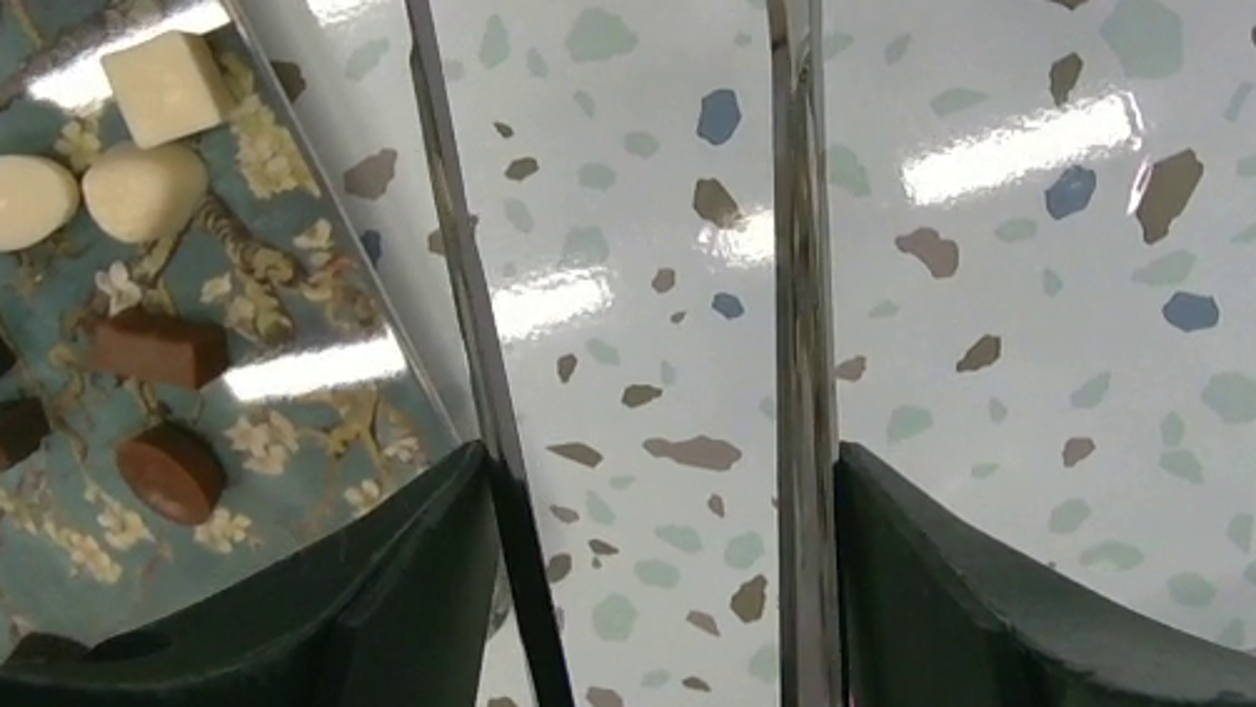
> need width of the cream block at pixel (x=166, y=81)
1.1 inches
